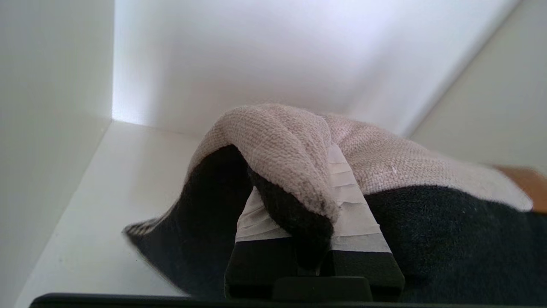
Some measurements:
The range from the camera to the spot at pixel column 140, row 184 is 20 inches.
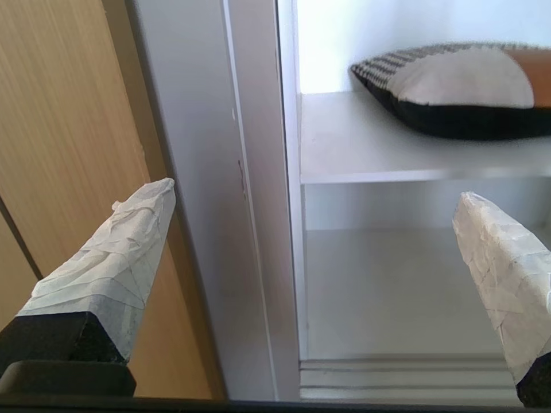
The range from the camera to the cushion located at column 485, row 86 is 22 inches.
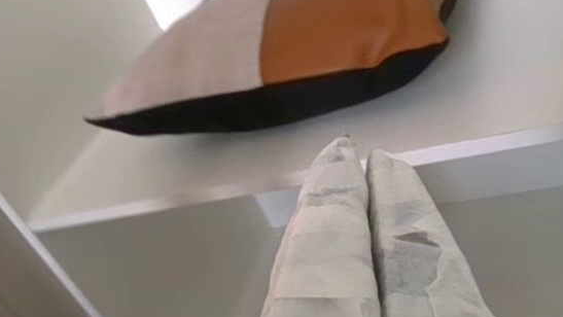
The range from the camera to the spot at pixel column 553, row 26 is 25 inches.
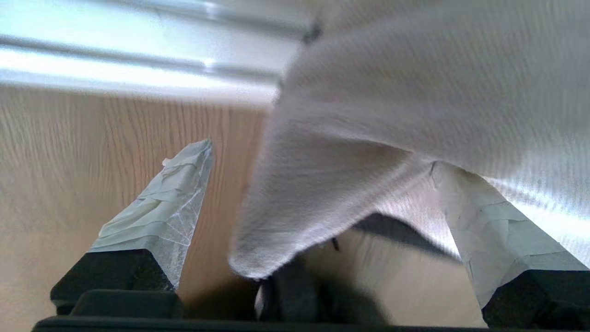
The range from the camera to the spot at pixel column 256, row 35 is 9 inches.
